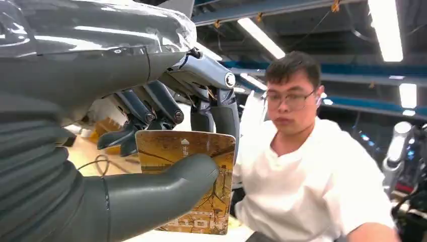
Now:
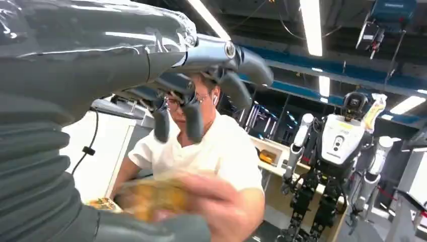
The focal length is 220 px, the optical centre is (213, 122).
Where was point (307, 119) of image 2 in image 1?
[402, 129]
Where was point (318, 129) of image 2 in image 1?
[422, 139]
